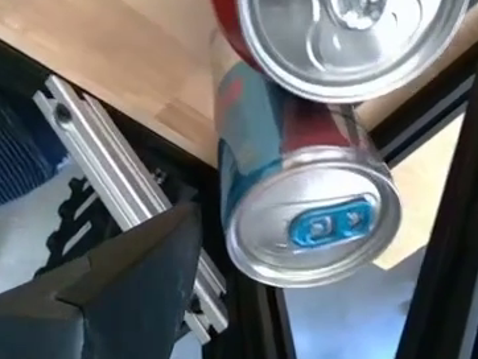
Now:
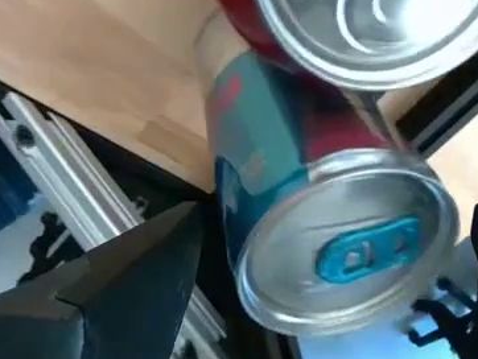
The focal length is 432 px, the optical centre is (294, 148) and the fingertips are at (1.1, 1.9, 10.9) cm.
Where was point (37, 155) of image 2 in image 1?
[73, 129]
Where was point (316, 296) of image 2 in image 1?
[290, 256]
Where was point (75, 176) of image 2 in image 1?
[105, 149]
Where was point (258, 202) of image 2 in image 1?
[246, 181]
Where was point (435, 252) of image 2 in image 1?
[384, 231]
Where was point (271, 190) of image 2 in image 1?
[255, 172]
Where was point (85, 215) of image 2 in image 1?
[111, 183]
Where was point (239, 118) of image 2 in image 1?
[237, 111]
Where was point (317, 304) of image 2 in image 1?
[291, 262]
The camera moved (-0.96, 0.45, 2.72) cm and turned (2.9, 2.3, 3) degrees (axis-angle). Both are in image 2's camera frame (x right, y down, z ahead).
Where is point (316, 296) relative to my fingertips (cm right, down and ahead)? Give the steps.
Same point in image 1: (290, 256)
Lens distortion: small
Without the rotation = (290, 256) rotated by (-2.9, -2.3, -3) degrees = (279, 280)
Parallax in x = 279 - 316 = -37 px
Pixels from centre = 279 - 294 = -15 px
Depth = (focal length · move right - pixels from centre · move ahead) / parallax = (432 · (-0.96) - (-15) · 2.72) / (-37) = (-414.72 - (-40.8)) / (-37) = -373.92 / (-37) = 10.1 cm
Right of the camera = (x - centre x) · depth / focal length = (316 - 294) · 10.1 / 432 = 0.5 cm
Down from the camera = (y - centre y) · depth / focal length = (296 - 148) · 10.1 / 432 = 3.5 cm
From the fingertips = (right, down, depth) - fingertips = (0.5, 3.5, 10.1) - (1.1, 1.9, 10.9) = (-0.6, 1.6, -0.8) cm
Between the fingers? maybe
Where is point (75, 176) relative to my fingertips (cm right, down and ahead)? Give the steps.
Same point in image 1: (105, 149)
Lens distortion: small
Without the rotation = (105, 149) rotated by (-2.9, -2.3, -3) degrees = (84, 182)
Parallax in x = 84 - 75 = 9 px, too small to triangulate
Estimated depth ≈ 18.1 cm
Right of the camera = (x - centre x) · depth / focal length = (75 - 294) · 18.1 / 432 = -9.2 cm
Down from the camera = (y - centre y) · depth / focal length = (176 - 148) · 18.1 / 432 = 1.2 cm
From the fingertips = (right, down, depth) - fingertips = (-9.2, 1.2, 18.1) - (1.1, 1.9, 10.9) = (-10.3, -0.7, 7.2) cm
Between the fingers? no
